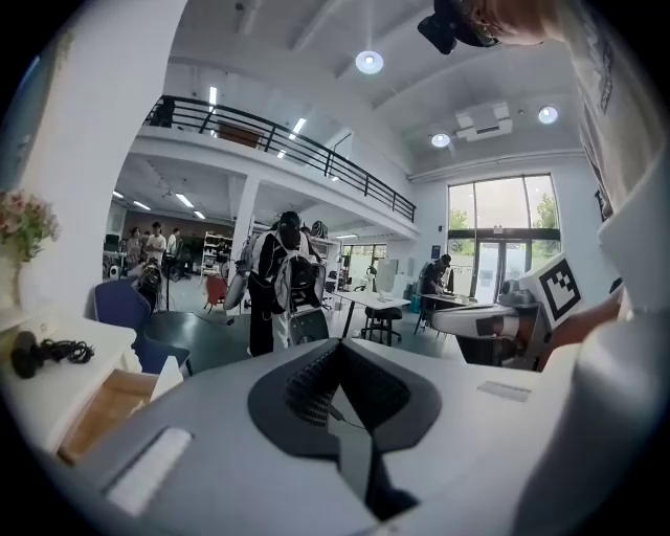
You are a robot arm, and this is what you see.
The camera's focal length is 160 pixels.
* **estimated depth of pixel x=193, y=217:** 3.85 m
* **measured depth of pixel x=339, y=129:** 3.44 m
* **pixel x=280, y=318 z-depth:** 1.11 m
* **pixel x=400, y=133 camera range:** 3.86 m
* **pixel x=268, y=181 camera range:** 2.34 m
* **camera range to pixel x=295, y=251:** 1.03 m
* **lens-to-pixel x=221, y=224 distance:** 4.42 m
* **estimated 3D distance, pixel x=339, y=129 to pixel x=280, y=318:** 4.64 m
